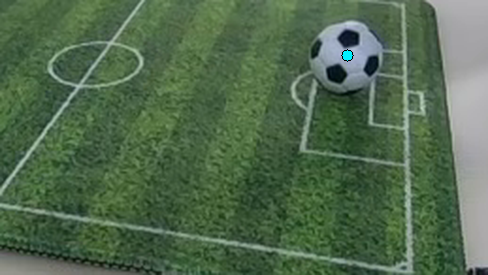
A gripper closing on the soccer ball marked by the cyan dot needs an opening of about 2.4 cm.
